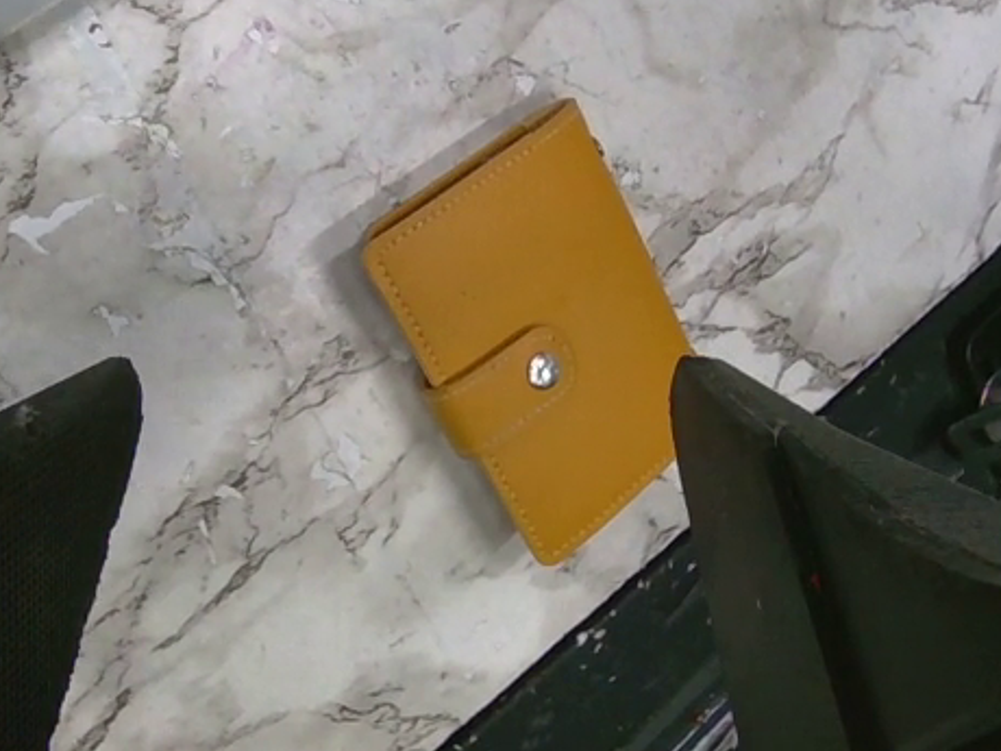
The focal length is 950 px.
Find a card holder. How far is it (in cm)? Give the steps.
Position in the image: (508, 264)
Endpoints: (461, 165), (622, 505)
Size in pixels = √((622 − 461)² + (505 − 165)²) = 376 px
Actual size ≈ 10.7 cm
Depth = focal length × actual size ÷ size in pixels = 950 × 10.7 ÷ 376 = 27.0 cm
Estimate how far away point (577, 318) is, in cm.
25.8
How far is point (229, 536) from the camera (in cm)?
22.9
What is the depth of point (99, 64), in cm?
20.8
